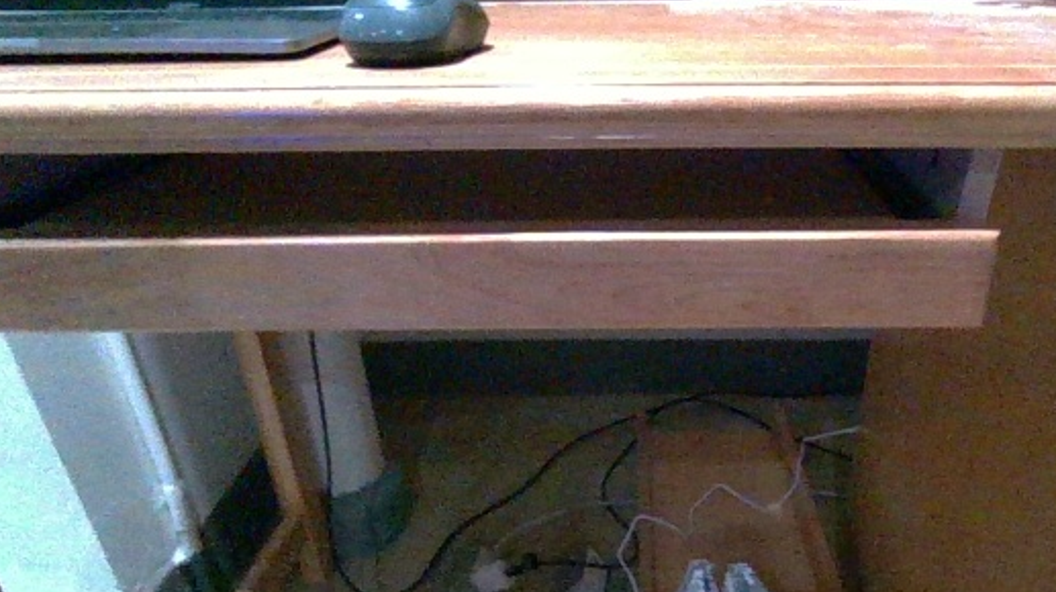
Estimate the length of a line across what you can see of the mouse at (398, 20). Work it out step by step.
True span ≈ 7.2 cm
Endpoints: (342, 20), (487, 20)
Span in the image = 487 - 342 = 145 px
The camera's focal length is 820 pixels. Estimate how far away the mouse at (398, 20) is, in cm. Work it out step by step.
Distance from the camera = focal length × true span / span in the image = 820 × 7.2 / 145 = 40.7 cm
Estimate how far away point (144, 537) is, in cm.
101.0
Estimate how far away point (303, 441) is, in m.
1.198
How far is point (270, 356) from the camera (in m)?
1.096
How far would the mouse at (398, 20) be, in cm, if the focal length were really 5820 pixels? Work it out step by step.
Distance from the camera = focal length × true span / span in the image = 5820 × 7.2 / 145 = 289.0 cm
